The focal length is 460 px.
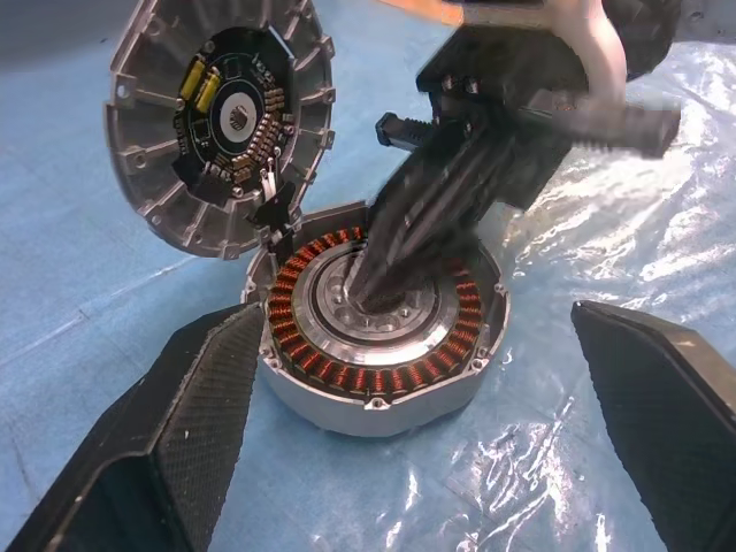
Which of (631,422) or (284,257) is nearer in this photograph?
(631,422)

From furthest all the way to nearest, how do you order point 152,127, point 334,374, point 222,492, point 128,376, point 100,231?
point 100,231, point 128,376, point 334,374, point 152,127, point 222,492

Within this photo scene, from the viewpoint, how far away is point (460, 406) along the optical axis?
0.157 meters

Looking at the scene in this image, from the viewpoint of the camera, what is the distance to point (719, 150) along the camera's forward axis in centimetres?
27.2

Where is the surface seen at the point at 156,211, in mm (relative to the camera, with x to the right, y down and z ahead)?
(-60, -20, 127)

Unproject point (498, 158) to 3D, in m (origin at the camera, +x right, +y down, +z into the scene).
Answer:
(0.041, -0.040, 0.146)

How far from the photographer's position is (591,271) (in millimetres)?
204

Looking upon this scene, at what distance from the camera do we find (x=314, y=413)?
0.476 feet

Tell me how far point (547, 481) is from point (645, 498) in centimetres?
7.4

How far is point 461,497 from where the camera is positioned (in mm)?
140

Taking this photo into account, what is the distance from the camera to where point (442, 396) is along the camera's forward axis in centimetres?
14.4

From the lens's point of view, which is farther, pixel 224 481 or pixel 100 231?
pixel 100 231

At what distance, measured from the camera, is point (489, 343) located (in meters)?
0.155

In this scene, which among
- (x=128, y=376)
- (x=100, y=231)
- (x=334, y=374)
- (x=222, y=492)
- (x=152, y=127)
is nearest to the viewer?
(x=222, y=492)

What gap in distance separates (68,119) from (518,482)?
322 mm

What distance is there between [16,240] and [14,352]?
2.70 inches

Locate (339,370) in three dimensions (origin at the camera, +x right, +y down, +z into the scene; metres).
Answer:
(-0.010, 0.028, 0.145)

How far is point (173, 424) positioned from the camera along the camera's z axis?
0.203ft

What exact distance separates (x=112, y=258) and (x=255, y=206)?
88 mm

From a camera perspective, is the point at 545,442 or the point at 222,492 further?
the point at 545,442

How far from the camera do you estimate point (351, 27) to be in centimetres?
39.1

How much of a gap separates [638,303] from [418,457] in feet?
0.389

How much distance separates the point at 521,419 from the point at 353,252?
0.085 metres
